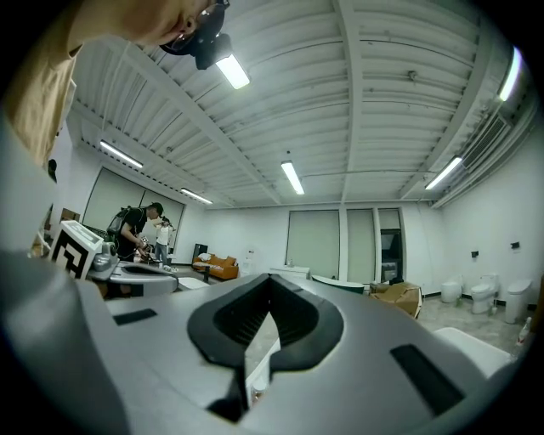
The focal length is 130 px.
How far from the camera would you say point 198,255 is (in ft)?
15.146

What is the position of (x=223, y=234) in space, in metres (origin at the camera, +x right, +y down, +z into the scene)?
(-1.929, 0.856, 4.833)

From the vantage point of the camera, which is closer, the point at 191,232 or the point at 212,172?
the point at 212,172

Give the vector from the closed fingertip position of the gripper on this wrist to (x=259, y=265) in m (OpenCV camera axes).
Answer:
(-0.413, 1.609, 3.781)

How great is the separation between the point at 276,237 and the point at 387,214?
3372mm

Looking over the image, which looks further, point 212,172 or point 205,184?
point 205,184

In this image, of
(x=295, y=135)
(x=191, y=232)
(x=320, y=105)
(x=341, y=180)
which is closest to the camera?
(x=320, y=105)

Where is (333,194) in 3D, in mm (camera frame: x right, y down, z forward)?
(1712, -516, 3400)

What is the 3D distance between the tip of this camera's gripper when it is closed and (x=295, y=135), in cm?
208.7

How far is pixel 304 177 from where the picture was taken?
9.152 ft

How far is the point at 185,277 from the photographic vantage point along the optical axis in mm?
1278

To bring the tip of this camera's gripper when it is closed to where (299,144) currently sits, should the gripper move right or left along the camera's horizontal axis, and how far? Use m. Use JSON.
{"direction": "right", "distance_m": 0.438}

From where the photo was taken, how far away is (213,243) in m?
4.920

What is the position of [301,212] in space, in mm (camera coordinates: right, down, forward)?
(897, -14, 3987)

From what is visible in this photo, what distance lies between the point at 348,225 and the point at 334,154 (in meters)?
2.174

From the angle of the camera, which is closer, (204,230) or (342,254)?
(342,254)

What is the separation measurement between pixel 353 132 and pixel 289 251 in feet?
10.874

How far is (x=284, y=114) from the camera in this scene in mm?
1417

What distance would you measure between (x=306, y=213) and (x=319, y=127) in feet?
8.852

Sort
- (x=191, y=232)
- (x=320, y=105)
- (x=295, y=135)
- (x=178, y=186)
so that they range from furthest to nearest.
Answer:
(x=191, y=232) > (x=178, y=186) > (x=295, y=135) > (x=320, y=105)

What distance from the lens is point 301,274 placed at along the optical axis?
2901mm

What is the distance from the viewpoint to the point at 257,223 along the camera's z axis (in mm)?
4426

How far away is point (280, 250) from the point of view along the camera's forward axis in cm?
380.5

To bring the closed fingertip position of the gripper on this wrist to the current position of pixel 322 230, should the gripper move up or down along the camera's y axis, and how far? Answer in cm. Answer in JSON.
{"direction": "down", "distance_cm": 45.2}

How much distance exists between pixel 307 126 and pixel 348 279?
3.563 m

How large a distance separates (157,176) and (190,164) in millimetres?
1949

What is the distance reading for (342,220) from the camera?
10.921 feet
